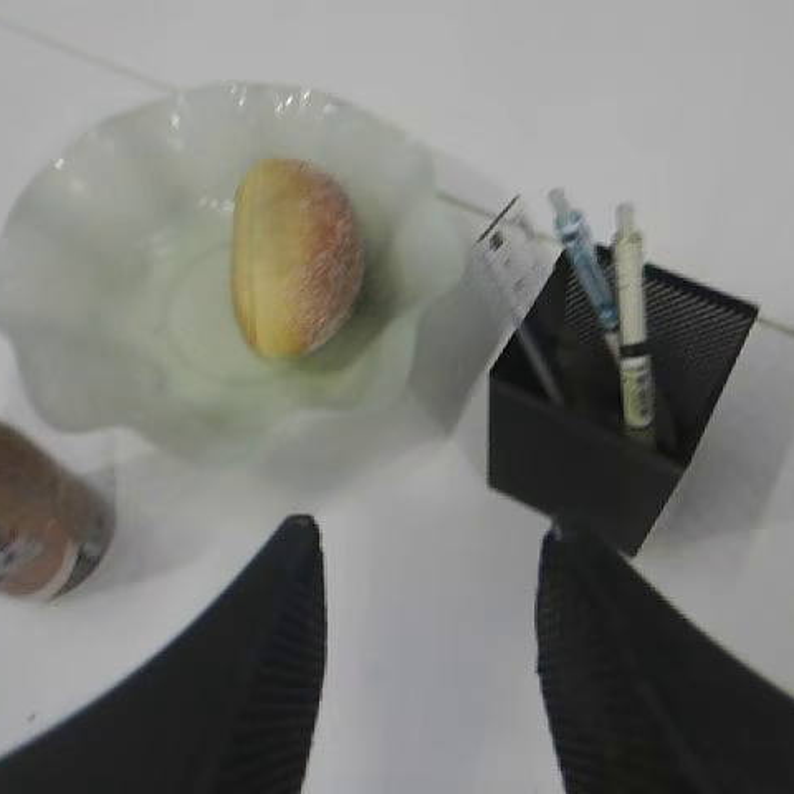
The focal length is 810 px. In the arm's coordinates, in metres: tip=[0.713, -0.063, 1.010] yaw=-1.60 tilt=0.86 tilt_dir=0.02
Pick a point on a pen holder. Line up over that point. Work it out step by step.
Pen holder: at (561, 459)
Spot straight below the gripper: (454, 665)
Error right in the image ~ 0.042 m
Error up in the image ~ 0.065 m
Image right, in the arm's axes = (cos(yaw), sin(yaw)) = (cos(-1.60), sin(-1.60)) = (-0.029, -1.000)
Image up, in the arm's axes = (-sin(yaw), cos(yaw)) = (1.000, -0.029)
Move = error right * image right + error up * image up = 0.042 * (-0.029, -1.000) + 0.065 * (1.000, -0.029) = (0.064, -0.044) m
New position = tip + move = (0.713, -0.063) + (0.064, -0.044) = (0.777, -0.107) m
Length of the move = sqrt(0.064**2 + (-0.044)**2) = 0.078 m
Lined up to begin with (within 0.02 m)? 0.078 >= 0.02, so no
